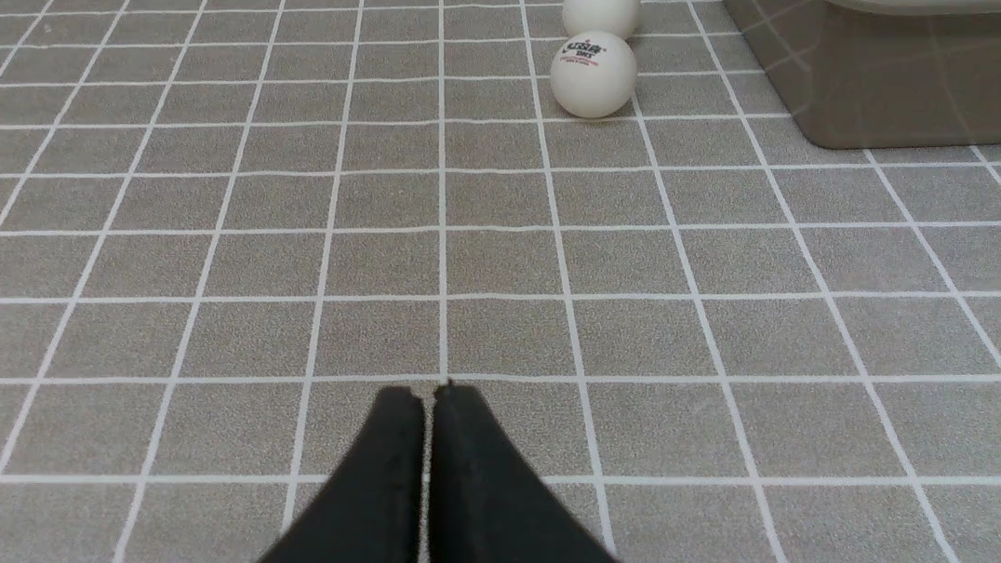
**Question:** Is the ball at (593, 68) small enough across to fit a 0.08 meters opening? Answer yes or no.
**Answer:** yes

